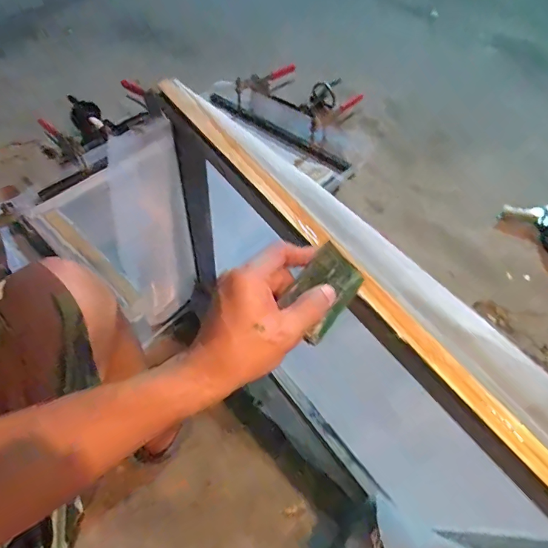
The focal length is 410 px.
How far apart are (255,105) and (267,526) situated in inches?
51.40

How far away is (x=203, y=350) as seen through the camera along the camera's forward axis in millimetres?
305

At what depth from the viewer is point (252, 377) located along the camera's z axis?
1.018 ft

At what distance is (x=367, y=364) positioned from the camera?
0.88 m

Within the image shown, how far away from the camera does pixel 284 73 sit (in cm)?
148.8

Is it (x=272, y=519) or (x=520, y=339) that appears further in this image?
(x=520, y=339)

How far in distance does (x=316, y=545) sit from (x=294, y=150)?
0.97 metres

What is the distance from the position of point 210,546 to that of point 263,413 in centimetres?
24.7

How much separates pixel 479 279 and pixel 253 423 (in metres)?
0.69

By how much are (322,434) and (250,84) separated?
120.0cm

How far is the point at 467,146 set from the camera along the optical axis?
4.907ft

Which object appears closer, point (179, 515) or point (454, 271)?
point (179, 515)

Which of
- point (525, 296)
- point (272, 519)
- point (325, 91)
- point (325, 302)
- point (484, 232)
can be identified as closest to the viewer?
point (325, 302)

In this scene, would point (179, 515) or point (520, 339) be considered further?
point (520, 339)

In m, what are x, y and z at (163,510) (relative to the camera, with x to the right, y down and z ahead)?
(-0.209, 0.448, 0.776)

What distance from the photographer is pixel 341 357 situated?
0.90 m

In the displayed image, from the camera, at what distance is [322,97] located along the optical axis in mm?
1429

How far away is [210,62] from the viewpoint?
1.45m

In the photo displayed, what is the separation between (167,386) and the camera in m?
0.30

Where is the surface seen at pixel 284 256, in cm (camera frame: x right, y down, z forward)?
(0.9, -1.4, 33.0)

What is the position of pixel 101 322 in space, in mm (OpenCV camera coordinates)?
(-205, 58, 487)

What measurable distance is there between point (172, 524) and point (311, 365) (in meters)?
0.41

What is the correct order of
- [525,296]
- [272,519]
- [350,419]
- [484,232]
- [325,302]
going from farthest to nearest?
[484,232]
[525,296]
[350,419]
[272,519]
[325,302]
